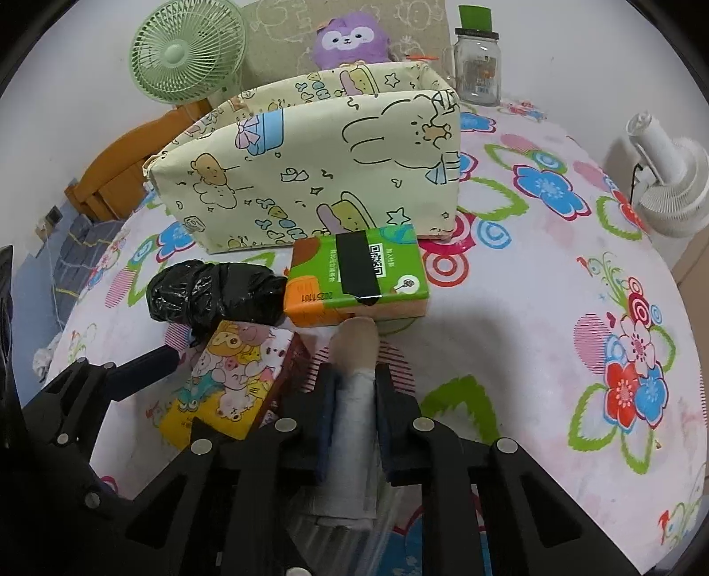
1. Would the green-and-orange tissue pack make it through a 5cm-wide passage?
No.
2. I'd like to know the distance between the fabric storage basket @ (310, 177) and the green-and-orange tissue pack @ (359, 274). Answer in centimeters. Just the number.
5.9
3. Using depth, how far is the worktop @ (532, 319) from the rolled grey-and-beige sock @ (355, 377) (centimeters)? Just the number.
10.3
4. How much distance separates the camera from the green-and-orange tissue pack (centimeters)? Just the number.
13.4
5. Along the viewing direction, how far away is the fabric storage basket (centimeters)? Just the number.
13.4
